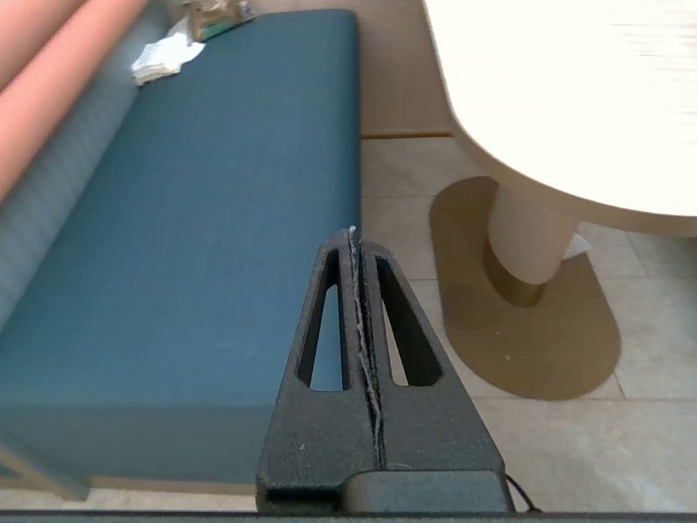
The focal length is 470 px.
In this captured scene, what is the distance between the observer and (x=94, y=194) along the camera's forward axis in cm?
81.0

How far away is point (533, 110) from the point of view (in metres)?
0.418

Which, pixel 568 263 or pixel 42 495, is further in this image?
pixel 568 263

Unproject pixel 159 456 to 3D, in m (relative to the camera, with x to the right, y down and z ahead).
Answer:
(-0.279, 0.288, 0.677)

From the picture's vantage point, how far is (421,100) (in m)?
1.597

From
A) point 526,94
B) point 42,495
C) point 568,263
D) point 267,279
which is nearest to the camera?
point 526,94

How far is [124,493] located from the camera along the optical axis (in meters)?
0.850

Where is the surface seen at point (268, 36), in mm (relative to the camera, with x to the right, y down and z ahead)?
(-207, -576, 1215)

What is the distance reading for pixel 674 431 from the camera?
3.267 ft

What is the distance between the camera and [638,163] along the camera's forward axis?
0.367 metres

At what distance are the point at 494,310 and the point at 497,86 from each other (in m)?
0.802

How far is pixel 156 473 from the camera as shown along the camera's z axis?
0.754m

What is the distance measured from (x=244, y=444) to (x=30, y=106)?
556 mm

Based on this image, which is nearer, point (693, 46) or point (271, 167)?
point (693, 46)

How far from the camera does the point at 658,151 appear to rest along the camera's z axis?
1.238ft

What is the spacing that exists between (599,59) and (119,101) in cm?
90.8

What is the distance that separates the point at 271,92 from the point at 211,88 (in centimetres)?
14.5

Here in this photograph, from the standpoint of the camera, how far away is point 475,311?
1.165 m

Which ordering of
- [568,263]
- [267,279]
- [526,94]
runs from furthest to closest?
[568,263] > [267,279] > [526,94]

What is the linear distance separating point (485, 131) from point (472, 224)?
991 millimetres

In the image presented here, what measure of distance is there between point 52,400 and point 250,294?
272 millimetres

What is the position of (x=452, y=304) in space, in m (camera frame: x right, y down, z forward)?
(0.251, 0.105, 1.185)

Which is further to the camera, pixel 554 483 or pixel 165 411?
pixel 554 483
